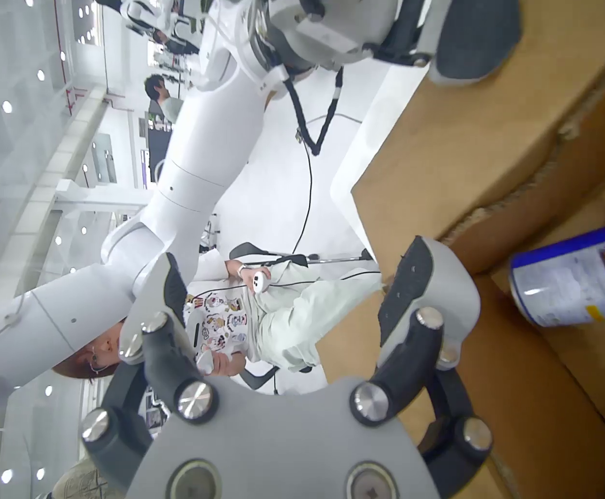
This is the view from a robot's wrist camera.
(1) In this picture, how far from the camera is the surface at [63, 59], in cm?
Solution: 415.0
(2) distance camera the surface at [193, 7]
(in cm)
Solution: 105.9
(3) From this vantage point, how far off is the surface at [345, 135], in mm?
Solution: 1296
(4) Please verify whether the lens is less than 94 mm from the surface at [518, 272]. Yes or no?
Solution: No.
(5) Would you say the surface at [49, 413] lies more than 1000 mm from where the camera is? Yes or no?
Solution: Yes.
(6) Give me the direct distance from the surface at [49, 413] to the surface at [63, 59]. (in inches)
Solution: 274.9
